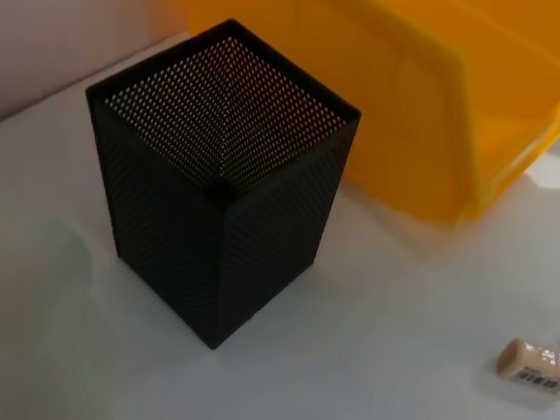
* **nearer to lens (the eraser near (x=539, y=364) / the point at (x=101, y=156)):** the point at (x=101, y=156)
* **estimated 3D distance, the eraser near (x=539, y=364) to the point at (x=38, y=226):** 24.8 cm
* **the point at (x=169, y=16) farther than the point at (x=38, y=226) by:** 9.0 cm
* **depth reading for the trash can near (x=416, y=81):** 26.5 cm
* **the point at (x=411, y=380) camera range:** 27.7 cm
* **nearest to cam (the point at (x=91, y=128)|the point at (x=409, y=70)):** the point at (x=409, y=70)
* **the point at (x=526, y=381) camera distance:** 27.8 cm
